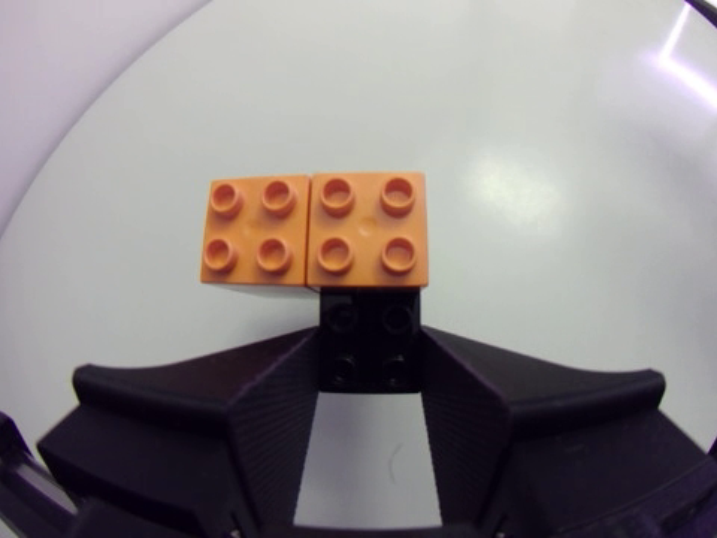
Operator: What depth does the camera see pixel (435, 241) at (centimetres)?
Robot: The depth is 18.6 cm.
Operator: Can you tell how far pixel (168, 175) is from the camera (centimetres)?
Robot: Its depth is about 24.1 cm.
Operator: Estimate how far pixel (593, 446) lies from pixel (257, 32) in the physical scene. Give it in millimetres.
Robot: Roughly 424 mm in a straight line.
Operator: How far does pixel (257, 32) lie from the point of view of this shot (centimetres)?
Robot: Its depth is about 30.4 cm.
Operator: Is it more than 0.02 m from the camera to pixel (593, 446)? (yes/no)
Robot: Yes.
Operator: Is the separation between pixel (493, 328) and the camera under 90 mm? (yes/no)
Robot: No.
